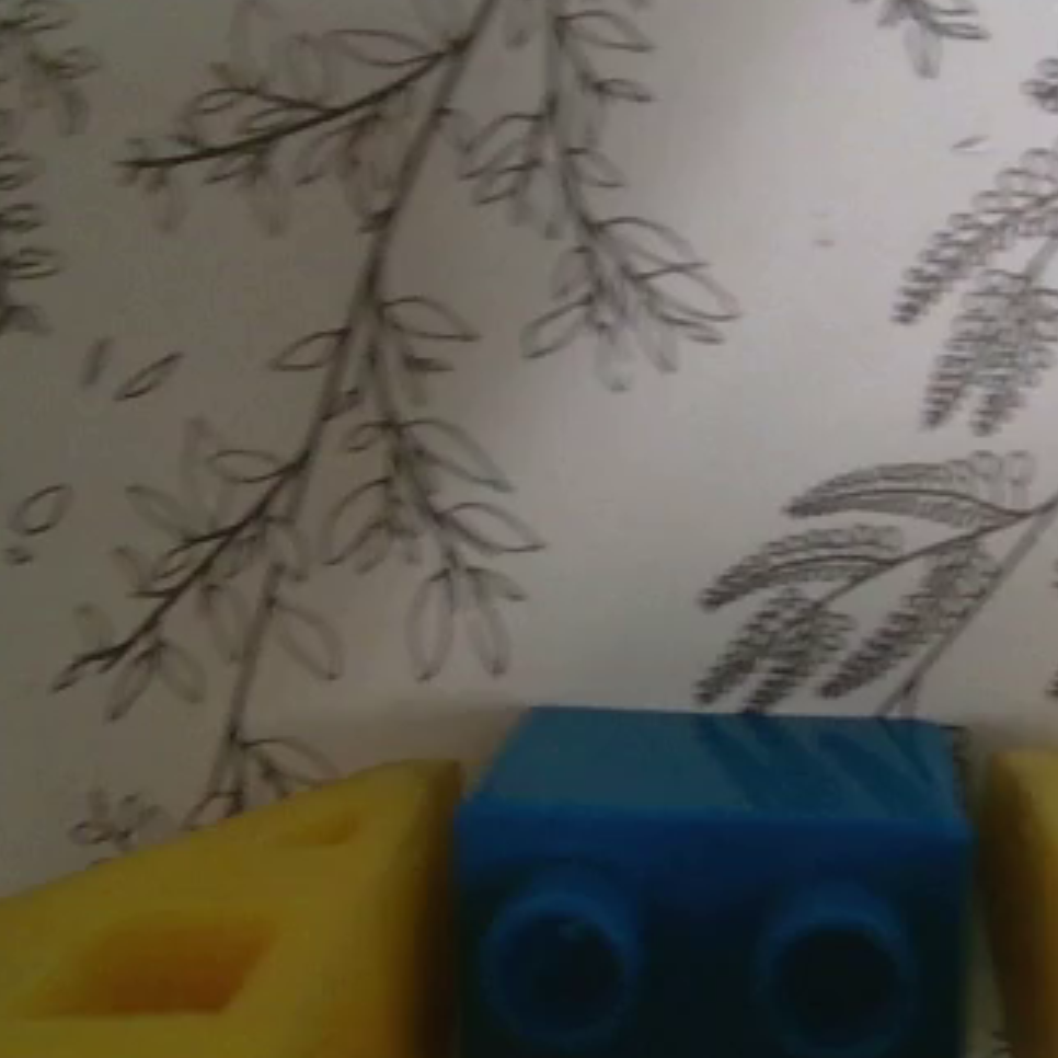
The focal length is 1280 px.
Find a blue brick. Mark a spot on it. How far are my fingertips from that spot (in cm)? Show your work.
Where the fingertips would meet: at (725, 815), depth ~ 9.4 cm
Blue brick: at (714, 938), depth ~ 7.6 cm
Ahead = object depth - fingertip depth = 7.6 - 9.4 = -1.8 cm
Right of the fingertips ~ -0.1 cm
Down from the fingertips ~ 0.1 cm
Total distance = sqrt(ahead**2 + right**2 + down**2) = sqrt((-1.8)**2 + (-0.1)**2 + 0.1**2) = 1.8 cm
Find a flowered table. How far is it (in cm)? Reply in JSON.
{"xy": [625, 54], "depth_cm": 9.5}
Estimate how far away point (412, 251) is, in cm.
9.7
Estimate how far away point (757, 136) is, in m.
0.094
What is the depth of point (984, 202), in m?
0.092
